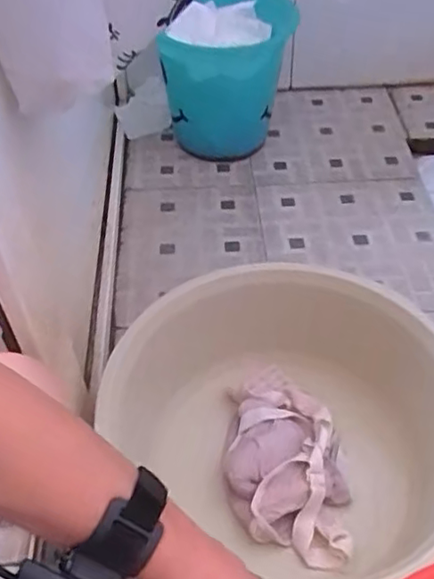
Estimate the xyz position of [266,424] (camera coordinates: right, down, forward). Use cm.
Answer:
(5.4, 14.7, 66.2)

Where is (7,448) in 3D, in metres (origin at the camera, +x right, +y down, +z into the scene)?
(-0.115, 0.087, 0.336)

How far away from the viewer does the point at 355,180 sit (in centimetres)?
105.4

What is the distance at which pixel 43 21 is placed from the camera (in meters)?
0.462

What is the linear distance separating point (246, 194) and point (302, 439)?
0.477 metres

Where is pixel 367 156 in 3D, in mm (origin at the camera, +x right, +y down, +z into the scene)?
(266, -234, 1055)

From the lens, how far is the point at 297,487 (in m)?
0.613

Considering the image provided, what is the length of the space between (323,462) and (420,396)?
0.150m

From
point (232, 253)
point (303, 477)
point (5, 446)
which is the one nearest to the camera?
point (5, 446)

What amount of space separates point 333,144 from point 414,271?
1.080 ft

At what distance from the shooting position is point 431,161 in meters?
1.112

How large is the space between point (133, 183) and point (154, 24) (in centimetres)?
58.4

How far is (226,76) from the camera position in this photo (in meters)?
0.908

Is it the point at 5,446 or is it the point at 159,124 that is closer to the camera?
the point at 5,446

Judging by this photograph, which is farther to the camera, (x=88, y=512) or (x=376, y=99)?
(x=376, y=99)

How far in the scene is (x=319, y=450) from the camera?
637mm

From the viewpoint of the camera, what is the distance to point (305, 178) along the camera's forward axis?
3.374 ft

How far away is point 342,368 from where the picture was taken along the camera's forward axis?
0.742 metres

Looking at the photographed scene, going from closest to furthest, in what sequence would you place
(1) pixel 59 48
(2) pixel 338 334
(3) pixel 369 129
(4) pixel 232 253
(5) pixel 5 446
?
(5) pixel 5 446
(1) pixel 59 48
(2) pixel 338 334
(4) pixel 232 253
(3) pixel 369 129

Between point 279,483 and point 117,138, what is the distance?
0.691 meters

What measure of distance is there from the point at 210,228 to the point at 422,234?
337 millimetres

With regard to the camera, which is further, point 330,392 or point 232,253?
point 232,253

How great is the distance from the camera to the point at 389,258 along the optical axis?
899 mm
